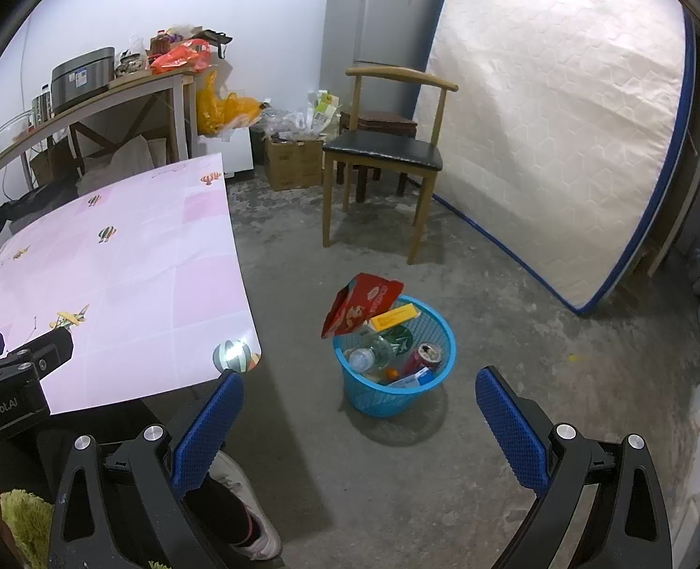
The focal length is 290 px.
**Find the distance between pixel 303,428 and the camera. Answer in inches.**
Depth: 23.2 inches.

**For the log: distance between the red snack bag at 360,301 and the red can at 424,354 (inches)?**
approx 6.8 inches

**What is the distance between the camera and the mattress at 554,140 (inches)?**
34.0 inches, roughly.

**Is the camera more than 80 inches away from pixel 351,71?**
No

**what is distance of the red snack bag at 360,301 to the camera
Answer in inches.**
20.7 inches, roughly.

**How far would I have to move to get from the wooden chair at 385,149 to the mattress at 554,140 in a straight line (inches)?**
Best guess: 29.3 inches.

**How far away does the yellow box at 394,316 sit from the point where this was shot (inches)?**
The yellow box at 394,316 sits about 22.4 inches away.

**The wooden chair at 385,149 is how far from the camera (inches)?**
About 35.1 inches.

